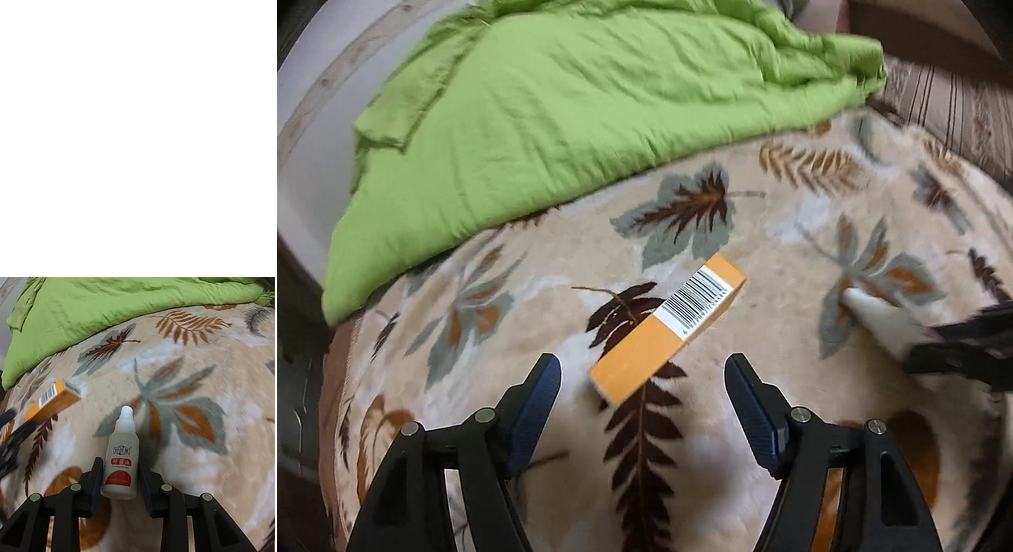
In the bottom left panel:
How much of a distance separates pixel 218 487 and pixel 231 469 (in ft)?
0.066

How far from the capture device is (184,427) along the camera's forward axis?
5.25 inches

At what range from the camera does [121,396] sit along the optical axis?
181mm

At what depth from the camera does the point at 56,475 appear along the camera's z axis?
15.8 cm

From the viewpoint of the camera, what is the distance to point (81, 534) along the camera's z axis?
104 millimetres

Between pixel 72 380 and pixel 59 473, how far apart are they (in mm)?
179

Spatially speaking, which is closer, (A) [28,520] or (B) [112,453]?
(A) [28,520]

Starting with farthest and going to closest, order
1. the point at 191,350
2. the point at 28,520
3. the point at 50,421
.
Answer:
1. the point at 50,421
2. the point at 191,350
3. the point at 28,520

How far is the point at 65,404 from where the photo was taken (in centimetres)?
19.9

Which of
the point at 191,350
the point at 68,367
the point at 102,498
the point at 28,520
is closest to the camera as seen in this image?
the point at 28,520

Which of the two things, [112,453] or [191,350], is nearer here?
[112,453]

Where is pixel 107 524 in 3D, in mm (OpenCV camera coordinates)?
(-27, 113, 105)

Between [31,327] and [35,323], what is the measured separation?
23 millimetres

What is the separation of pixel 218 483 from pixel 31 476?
272 millimetres

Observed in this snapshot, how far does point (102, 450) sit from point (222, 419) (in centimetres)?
13.8

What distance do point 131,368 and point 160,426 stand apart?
0.340 ft

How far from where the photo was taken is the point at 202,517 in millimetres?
51

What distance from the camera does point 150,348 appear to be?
0.205 m

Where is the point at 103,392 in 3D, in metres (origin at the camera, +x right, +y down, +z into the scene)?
(-0.049, -0.033, 0.197)

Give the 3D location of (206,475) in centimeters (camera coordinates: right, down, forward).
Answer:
(6.4, 5.3, 10.3)

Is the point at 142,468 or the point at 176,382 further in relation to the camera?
the point at 176,382

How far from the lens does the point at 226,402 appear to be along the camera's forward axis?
125 millimetres

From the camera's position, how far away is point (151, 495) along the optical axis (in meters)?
0.069
